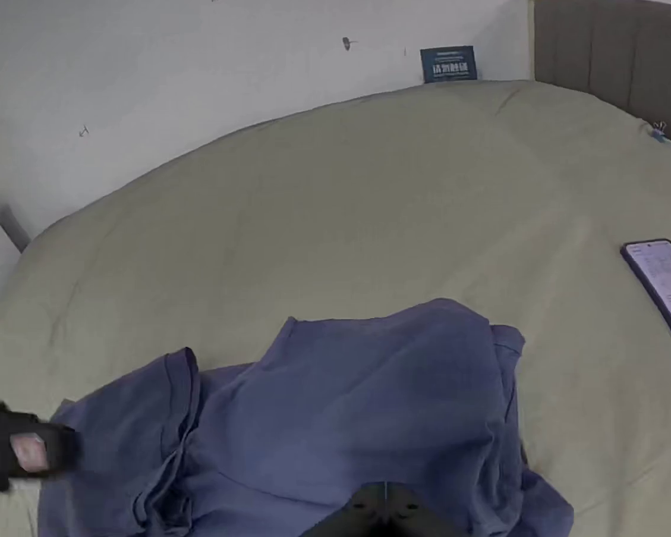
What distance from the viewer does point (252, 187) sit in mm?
581

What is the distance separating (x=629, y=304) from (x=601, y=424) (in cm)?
12.8

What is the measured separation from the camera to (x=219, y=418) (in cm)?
23.3

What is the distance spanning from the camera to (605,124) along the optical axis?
46.3cm

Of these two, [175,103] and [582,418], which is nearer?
[582,418]

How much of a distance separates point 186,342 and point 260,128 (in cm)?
80.2

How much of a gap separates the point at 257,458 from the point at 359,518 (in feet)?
0.488

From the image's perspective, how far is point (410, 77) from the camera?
989 mm

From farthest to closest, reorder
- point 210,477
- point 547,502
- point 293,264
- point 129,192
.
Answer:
point 129,192 → point 293,264 → point 210,477 → point 547,502

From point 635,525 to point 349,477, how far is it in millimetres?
189

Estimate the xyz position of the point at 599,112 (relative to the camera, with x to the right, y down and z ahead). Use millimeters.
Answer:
(504, -351, 505)

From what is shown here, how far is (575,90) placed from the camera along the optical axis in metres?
0.658

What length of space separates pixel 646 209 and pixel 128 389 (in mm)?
620

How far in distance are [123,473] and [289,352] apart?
183mm

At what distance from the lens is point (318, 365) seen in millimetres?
234

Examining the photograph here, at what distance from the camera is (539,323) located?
0.237 m

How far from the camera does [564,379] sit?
0.196 m

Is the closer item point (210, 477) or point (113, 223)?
point (210, 477)

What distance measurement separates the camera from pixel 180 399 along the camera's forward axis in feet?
0.864

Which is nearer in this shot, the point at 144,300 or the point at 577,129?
the point at 144,300

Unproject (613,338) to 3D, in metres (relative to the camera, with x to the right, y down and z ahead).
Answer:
(0.223, 0.047, 0.205)

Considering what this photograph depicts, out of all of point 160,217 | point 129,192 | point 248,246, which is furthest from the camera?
point 129,192

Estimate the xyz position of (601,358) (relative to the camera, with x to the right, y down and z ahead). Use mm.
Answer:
(202, 60, 197)
